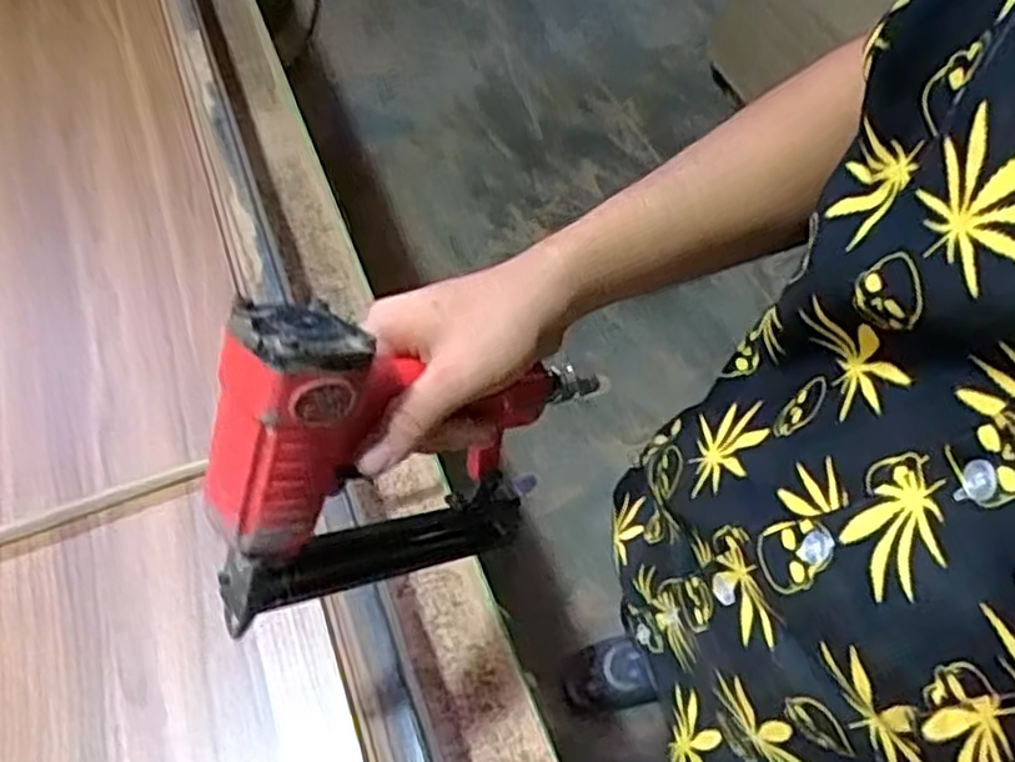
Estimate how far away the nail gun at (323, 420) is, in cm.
46.3
